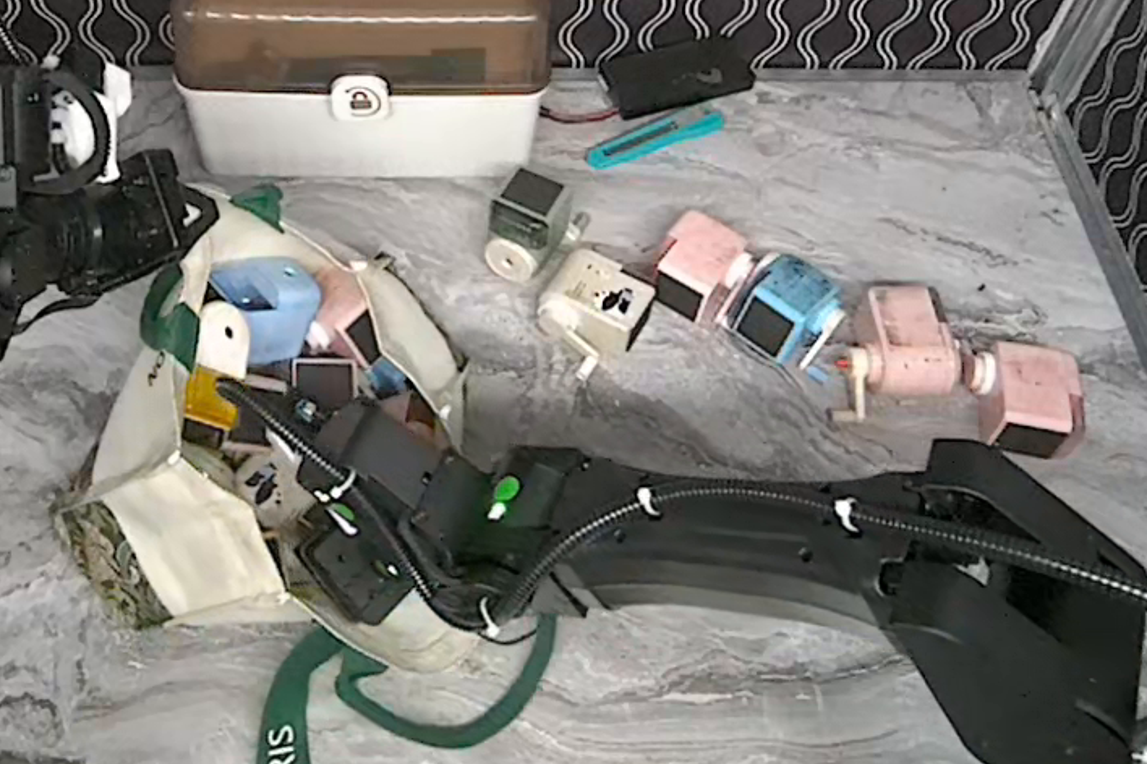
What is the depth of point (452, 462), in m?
0.67
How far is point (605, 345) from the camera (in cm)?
101.4
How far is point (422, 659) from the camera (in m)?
0.80
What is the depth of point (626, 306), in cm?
100.1
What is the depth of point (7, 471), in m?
0.96
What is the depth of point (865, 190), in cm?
114.6
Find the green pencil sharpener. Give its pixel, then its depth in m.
(528, 214), 1.015 m
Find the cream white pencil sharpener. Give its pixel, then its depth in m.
(590, 303), 1.003 m
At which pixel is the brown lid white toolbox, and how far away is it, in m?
(350, 34), 1.092 m
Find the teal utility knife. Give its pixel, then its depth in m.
(640, 140), 1.166 m
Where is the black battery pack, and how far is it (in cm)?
(660, 80), 120.1 cm
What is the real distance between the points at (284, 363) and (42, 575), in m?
0.24
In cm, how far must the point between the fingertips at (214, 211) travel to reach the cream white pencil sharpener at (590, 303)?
34.2
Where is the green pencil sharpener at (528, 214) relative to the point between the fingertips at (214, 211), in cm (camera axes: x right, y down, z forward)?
23.3, 0.4, 18.8
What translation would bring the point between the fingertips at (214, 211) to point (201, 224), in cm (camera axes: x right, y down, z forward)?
-0.4, 0.8, -2.6
